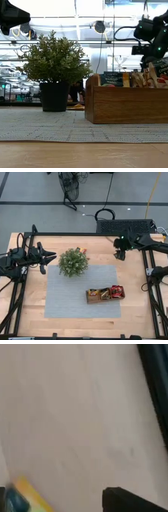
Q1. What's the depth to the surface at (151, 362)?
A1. about 27.6 cm

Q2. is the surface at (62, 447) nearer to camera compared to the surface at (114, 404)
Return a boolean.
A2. true

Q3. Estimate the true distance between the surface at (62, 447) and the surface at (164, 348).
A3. about 15.2 cm

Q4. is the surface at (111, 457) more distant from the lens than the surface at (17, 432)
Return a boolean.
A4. true

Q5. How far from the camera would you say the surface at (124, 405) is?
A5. about 26.3 cm

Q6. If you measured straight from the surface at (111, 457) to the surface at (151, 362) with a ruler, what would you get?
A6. about 10.8 cm

